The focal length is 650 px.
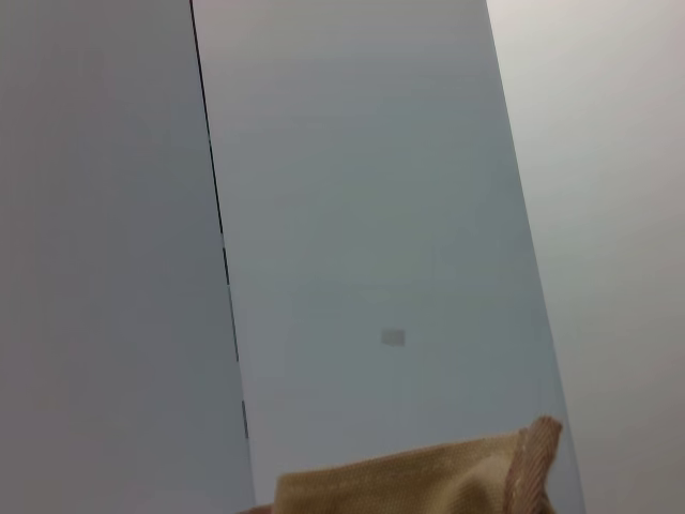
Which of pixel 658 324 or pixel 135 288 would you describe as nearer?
pixel 135 288

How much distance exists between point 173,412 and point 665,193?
736mm

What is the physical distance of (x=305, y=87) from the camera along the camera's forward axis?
2.718 ft

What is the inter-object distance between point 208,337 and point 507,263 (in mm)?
401

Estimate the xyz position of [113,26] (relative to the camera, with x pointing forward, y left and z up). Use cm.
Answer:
(72.5, 24.4, 25.8)

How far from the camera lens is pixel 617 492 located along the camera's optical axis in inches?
38.75

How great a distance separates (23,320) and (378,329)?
40.3 cm

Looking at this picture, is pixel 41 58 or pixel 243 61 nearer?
pixel 41 58

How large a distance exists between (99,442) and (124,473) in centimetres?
4.1

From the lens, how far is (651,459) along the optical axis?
965 mm

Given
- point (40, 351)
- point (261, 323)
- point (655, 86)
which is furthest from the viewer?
point (655, 86)

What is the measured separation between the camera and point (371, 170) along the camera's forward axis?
0.832 metres

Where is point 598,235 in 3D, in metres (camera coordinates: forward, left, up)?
(0.988, -0.396, 0.037)

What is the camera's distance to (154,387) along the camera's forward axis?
661mm

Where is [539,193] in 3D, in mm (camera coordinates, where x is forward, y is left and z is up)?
(1029, -321, 105)

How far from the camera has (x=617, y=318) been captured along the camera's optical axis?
981 mm

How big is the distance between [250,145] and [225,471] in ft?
1.260

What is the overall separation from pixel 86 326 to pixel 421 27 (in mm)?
576

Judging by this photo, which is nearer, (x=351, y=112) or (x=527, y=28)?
(x=351, y=112)

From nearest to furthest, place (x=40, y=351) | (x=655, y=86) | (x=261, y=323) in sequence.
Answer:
(x=40, y=351)
(x=261, y=323)
(x=655, y=86)

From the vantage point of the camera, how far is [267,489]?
74.8cm

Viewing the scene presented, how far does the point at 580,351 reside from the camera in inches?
39.68

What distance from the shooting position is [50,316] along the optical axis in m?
0.577
